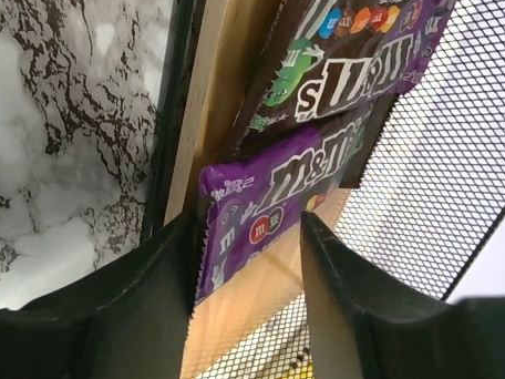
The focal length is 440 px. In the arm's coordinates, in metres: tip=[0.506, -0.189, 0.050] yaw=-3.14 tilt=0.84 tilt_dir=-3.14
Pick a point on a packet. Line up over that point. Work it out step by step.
Packet: pixel (254, 197)
Going straight down, the gripper lands at: (245, 222)
Offset right in the picture: about 0.005 m
Offset up in the picture: about 0.009 m
Picture right, in the arm's axes = (cos(yaw), sin(yaw)) = (cos(-3.14), sin(-3.14)) = (-1.000, -0.002)
Picture up, in the arm's axes = (-sin(yaw), cos(yaw)) = (0.002, -1.000)
Move = offset right * picture right + offset up * picture up = 0.005 * (-1.000, -0.002) + 0.009 * (0.002, -1.000) = (-0.005, -0.009) m
Goal = tip + move = (0.506, -0.189) + (-0.005, -0.009) = (0.501, -0.198) m
Length of the move = sqrt((-0.005)^2 + (-0.009)^2) = 0.010 m
Lined up to begin with (within 0.02 m)? 0.010 < 0.02, so yes
